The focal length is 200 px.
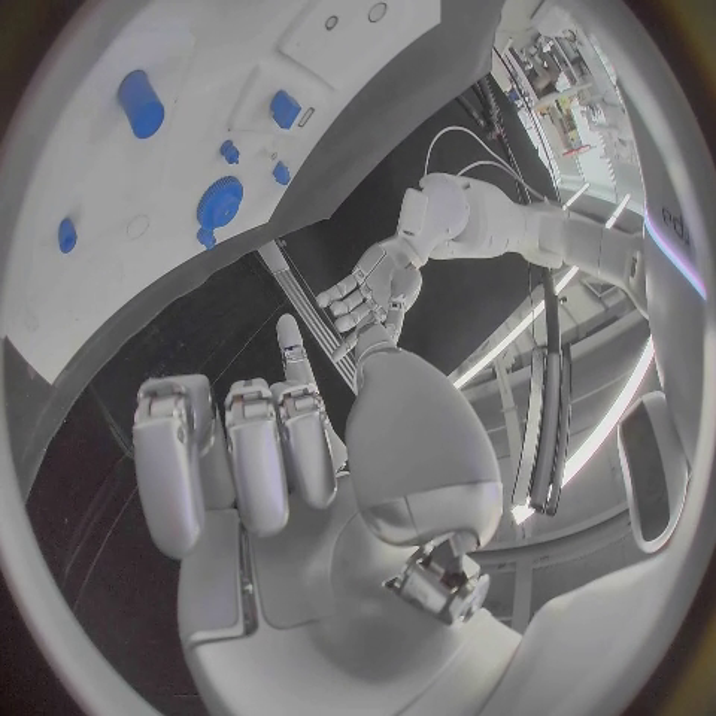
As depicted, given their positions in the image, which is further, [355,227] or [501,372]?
[501,372]

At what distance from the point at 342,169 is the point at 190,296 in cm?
63.0

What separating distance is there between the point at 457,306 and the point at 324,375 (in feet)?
2.691

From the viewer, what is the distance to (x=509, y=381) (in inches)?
102.87

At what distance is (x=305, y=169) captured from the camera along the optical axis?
0.299 metres

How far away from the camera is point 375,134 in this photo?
0.351 m

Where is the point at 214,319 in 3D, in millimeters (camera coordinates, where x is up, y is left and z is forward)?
(112, 512, 652)

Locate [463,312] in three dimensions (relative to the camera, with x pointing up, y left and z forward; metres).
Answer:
(0.215, -0.675, 1.088)

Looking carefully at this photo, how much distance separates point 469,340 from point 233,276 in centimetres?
132.5

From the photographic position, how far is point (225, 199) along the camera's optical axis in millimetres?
177

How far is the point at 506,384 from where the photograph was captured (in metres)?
2.281

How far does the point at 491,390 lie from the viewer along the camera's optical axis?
281.1 cm

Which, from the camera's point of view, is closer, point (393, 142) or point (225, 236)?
point (225, 236)

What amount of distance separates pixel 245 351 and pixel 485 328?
4.414ft

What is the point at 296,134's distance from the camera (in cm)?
19.7

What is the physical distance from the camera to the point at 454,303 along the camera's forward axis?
1.068 m

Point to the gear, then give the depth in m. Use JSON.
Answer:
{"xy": [221, 202], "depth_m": 0.175}

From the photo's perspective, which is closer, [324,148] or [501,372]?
[324,148]
